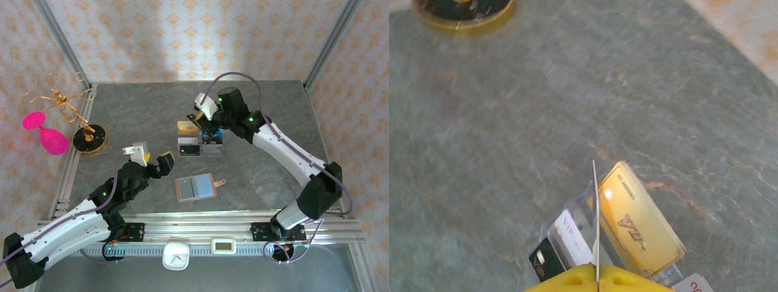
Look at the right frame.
Operator: Camera distance of the point at [675, 145]?
Robot: 415mm.
Operator: Now find how far the card seen at [639, 219] is from the point at [602, 241].
Robot: 48mm.
Operator: Let me know the depth of the point at [602, 241].
Robot: 280mm.
Operator: Report the depth difference of the point at [609, 91] with respect to the card seen at [639, 219].
Robot: 204mm.
